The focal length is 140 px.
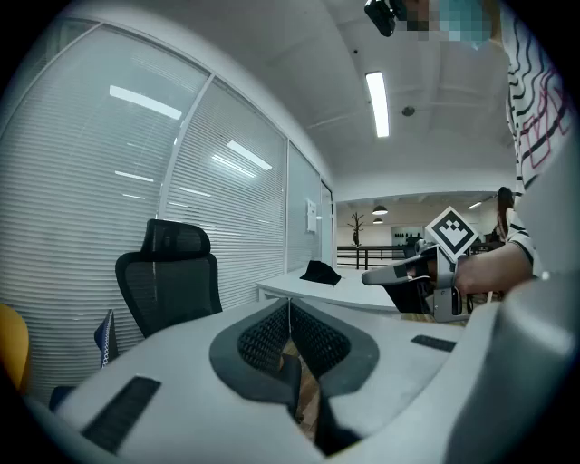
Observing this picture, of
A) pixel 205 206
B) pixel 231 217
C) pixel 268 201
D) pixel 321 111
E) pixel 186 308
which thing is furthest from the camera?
pixel 321 111

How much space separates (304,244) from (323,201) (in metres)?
1.179

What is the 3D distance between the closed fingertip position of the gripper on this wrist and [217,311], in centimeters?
77.0

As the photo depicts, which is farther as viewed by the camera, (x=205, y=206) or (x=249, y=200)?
(x=249, y=200)

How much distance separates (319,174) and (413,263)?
237.3cm

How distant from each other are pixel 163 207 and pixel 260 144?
0.966 metres

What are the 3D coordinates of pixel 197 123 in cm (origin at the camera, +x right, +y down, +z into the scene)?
(-58.6, -68.9, 63.5)

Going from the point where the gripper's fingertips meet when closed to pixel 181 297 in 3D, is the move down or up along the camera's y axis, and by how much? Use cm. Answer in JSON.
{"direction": "down", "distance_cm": 24.2}

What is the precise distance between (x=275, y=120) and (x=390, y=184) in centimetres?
261.6

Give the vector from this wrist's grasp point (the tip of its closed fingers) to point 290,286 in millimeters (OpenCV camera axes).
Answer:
(-1, 341, 832)

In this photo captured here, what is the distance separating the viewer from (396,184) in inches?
94.76

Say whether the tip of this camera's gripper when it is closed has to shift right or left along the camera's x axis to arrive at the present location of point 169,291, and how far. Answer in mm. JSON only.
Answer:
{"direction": "left", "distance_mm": 516}

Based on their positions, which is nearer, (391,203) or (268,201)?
(268,201)

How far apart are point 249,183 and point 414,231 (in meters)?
4.889

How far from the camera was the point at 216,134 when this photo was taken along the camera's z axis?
75.8cm

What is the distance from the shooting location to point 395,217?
3684mm

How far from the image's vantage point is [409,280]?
0.137m

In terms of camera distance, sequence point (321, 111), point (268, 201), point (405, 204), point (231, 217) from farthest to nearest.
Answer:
point (405, 204) → point (321, 111) → point (268, 201) → point (231, 217)

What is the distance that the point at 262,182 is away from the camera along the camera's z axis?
44.63 inches

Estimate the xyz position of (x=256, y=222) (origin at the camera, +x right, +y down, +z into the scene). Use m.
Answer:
(-0.260, -0.076, 1.075)

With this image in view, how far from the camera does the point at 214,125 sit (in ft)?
2.420

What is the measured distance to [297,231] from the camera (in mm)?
1585

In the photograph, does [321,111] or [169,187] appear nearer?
[169,187]

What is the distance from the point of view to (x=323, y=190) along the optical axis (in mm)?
2554

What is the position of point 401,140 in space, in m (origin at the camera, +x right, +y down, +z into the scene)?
(2.289, -1.876, 2.004)

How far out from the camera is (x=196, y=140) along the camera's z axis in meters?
0.649

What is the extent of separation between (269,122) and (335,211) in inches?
90.60
